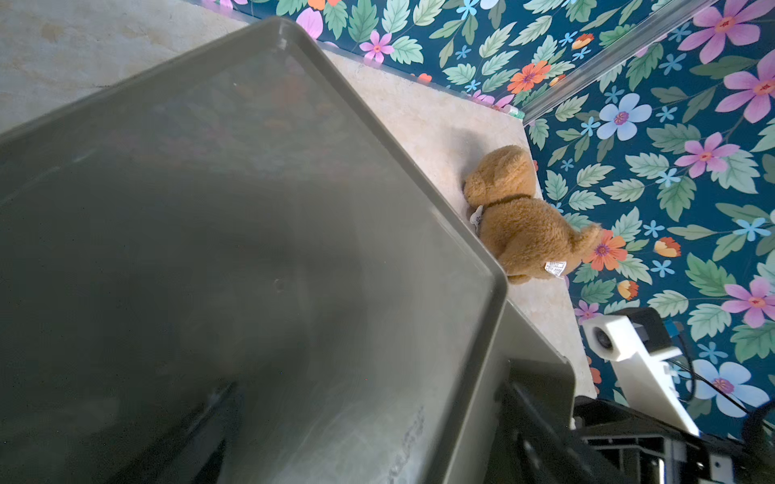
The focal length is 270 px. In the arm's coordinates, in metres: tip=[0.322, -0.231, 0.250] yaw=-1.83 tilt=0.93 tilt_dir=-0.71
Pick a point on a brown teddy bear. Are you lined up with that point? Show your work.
Brown teddy bear: pixel (526, 232)
Where the gripper would land if it went straight down: (344, 387)
Gap right in the picture ≈ 0.347 m
Gap up in the picture ≈ 0.170 m
Picture right, in the arm's axes = (cos(yaw), sin(yaw)) = (cos(-1.83), sin(-1.83)) = (-0.256, -0.967)
Picture up, in the arm's axes = (-sin(yaw), cos(yaw)) = (0.967, -0.256)
Move = gap right · picture right + gap up · picture up = 0.347 · (-0.256, -0.967) + 0.170 · (0.967, -0.256) = (0.076, -0.379) m
New position = tip + move = (0.322, -0.231) + (0.076, -0.379) = (0.398, -0.610) m
Distance to move = √(0.076² + (-0.379)²) = 0.387 m
Lined up (within 0.02 m)? 0.387 ≥ 0.02, so no
